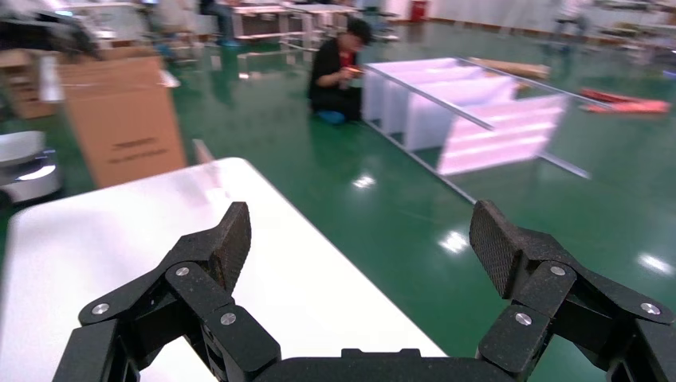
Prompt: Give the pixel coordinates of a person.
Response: 339,76

